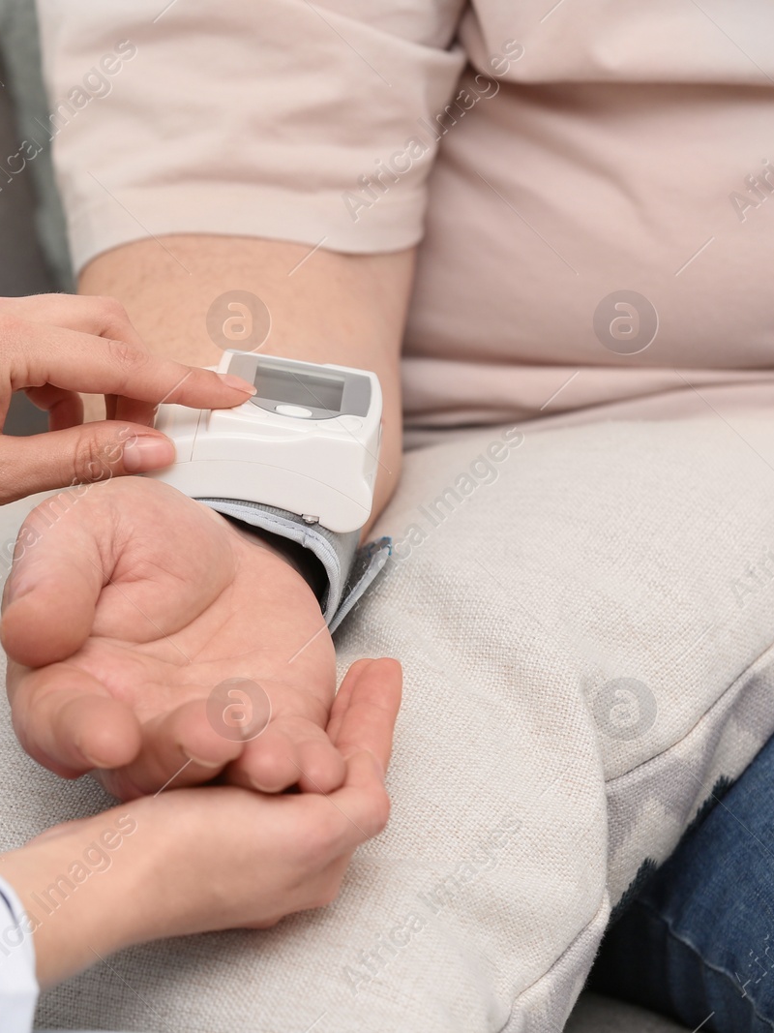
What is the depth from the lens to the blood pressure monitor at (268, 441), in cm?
151.6
